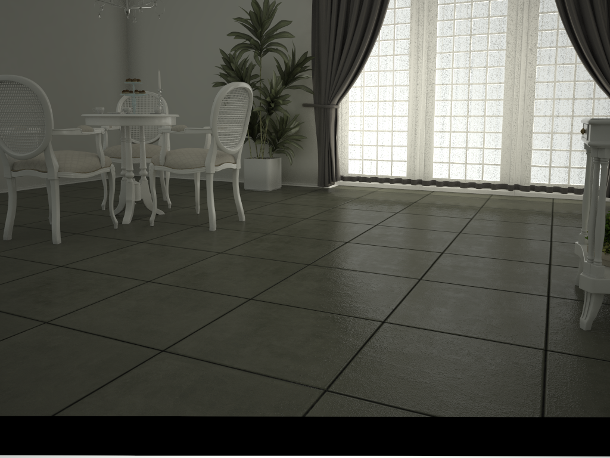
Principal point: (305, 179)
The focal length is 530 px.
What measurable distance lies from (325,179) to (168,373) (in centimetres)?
417

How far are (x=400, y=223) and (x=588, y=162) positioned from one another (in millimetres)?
1754

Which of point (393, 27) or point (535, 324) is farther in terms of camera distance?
point (393, 27)

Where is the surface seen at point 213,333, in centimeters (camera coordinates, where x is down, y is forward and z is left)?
(58, 197, 34)

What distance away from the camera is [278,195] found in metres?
5.51

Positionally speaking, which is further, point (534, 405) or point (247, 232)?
point (247, 232)

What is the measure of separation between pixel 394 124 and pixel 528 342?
3.89 m

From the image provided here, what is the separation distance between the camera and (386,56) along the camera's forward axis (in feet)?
18.3

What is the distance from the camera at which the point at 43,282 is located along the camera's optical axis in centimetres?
258

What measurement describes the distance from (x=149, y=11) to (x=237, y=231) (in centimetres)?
443

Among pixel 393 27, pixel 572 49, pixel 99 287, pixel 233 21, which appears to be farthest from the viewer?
pixel 233 21

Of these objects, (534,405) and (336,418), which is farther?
(336,418)

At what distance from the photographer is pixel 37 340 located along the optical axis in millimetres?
1912

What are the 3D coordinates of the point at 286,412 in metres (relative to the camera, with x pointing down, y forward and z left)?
(0.64, 1.45, 0.05)

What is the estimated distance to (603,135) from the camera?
74.7 inches

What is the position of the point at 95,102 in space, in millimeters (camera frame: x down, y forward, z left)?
(-980, 6755, 2689)

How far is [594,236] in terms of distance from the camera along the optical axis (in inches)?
78.2

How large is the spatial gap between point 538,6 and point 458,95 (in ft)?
3.50

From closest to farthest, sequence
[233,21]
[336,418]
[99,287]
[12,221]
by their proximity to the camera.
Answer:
1. [336,418]
2. [99,287]
3. [12,221]
4. [233,21]

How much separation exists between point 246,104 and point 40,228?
5.79 feet

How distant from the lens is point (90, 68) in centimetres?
666

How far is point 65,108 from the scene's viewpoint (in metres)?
6.35

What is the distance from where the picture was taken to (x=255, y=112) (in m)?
6.04
